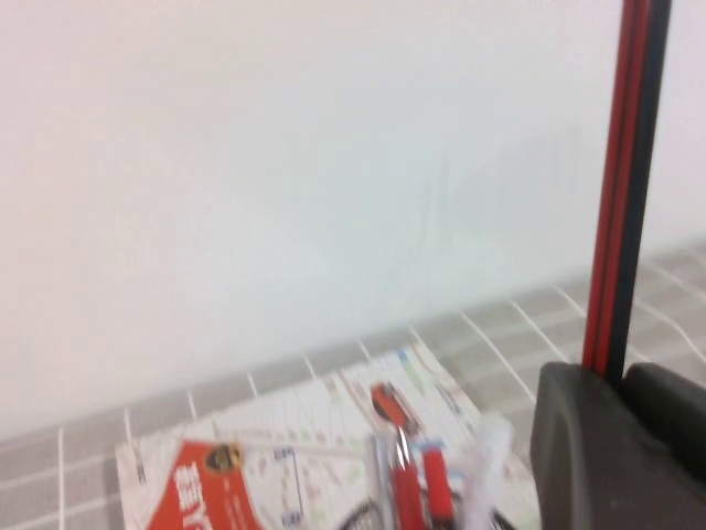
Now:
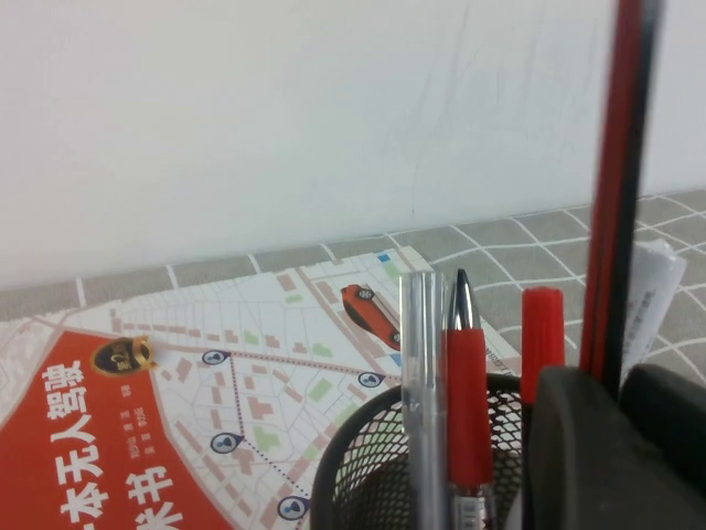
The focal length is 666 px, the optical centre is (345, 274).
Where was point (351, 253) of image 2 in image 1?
[377, 353]
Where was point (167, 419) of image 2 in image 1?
[253, 504]
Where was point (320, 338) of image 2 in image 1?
[354, 431]
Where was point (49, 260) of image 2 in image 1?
[168, 384]
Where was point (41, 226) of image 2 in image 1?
[161, 365]
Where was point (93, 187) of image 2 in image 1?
[191, 336]
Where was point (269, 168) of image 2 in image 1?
[311, 301]
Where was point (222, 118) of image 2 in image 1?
[272, 278]
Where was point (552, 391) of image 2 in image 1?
on the gripper
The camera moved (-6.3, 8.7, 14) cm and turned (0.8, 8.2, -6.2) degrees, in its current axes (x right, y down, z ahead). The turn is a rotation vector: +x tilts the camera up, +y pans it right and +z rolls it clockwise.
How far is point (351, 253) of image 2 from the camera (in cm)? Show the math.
Match in image 1: (377, 353)
Lens distortion: small
Without the rotation = (377, 353) rotated by (-0.8, -8.2, 6.2) degrees = (272, 361)
Parallax in y = 361 - 253 = 108 px
Pixels from centre = 361 - 274 = 87 px
Depth = (focal length × move down - pixels from centre × move ahead) / parallax = (666 × 8.7 - 87 × 14) / 108 = (5794.2 - 1218) / 108 = 4576.2 / 108 = 42.4 cm
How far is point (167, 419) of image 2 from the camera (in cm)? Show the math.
Match in image 1: (253, 504)
Lens distortion: small
Without the rotation = (253, 504) rotated by (-0.8, -8.2, 6.2) degrees = (126, 505)
Parallax in y = 505 - 419 = 86 px
Pixels from centre = 505 - 274 = 231 px
Depth = (focal length × move down - pixels from centre × move ahead) / parallax = (666 × 8.7 - 231 × 14) / 86 = (5794.2 - 3234) / 86 = 2560.2 / 86 = 29.8 cm
